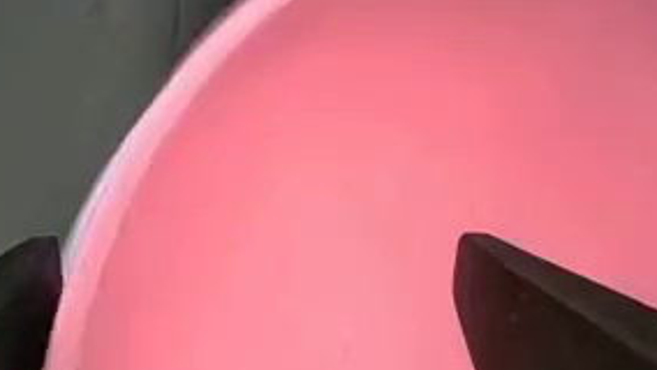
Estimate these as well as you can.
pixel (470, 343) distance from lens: 11 centimeters
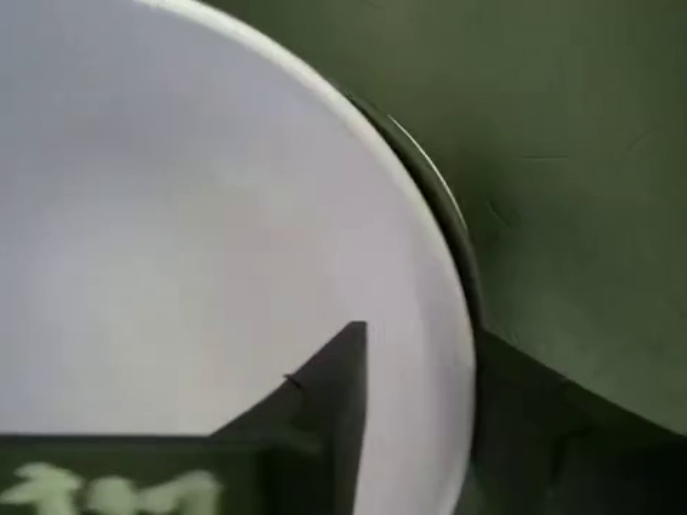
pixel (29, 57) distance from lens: 12 centimeters
